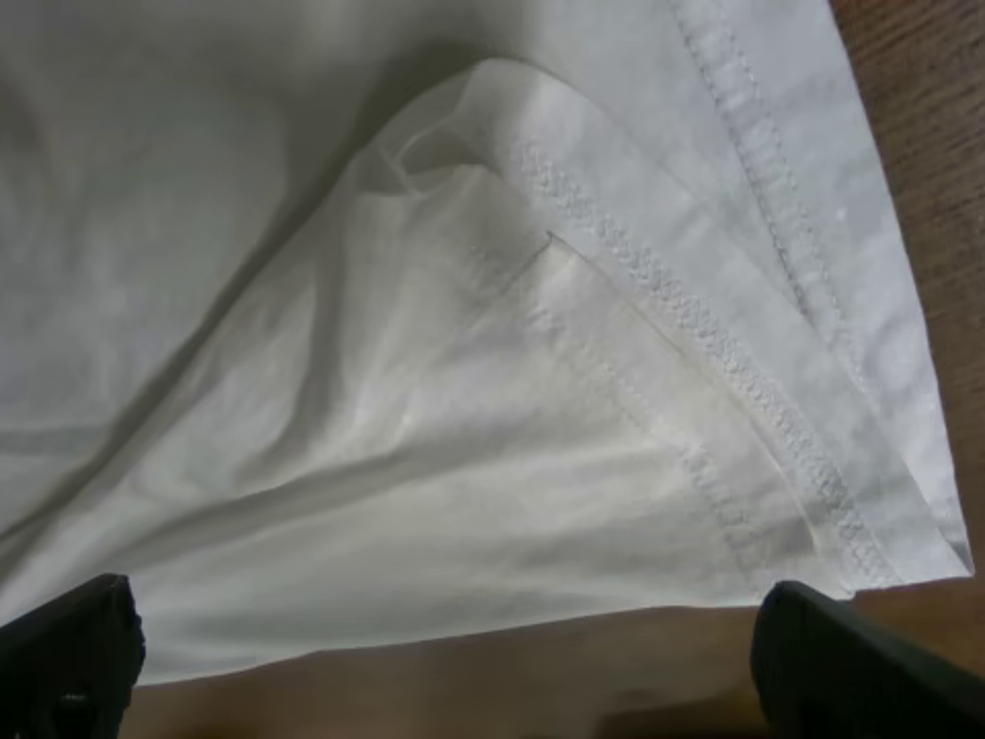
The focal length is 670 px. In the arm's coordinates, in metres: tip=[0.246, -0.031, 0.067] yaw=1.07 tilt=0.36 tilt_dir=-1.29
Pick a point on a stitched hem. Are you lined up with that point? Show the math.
Stitched hem: pixel (803, 228)
Spot straight below the gripper: (535, 314)
Offset right in the image ≈ 0.050 m
Offset up in the image ≈ 0.028 m
Image right, in the arm's axes = (cos(yaw), sin(yaw)) = (cos(1.07), sin(1.07)) = (0.480, 0.877)
Image up, in the arm's axes = (-sin(yaw), cos(yaw)) = (-0.877, 0.480)
Move = offset right * image right + offset up * image up = 0.050 * (0.480, 0.877) + 0.028 * (-0.877, 0.480) = (-0.001, 0.057) m
New position = tip + move = (0.246, -0.031) + (-0.001, 0.057) = (0.245, 0.026) m
Length of the move = sqrt((-0.001)^2 + 0.057^2) = 0.057 m
Lined up (within 0.02 m)? 0.057 >= 0.02, so no
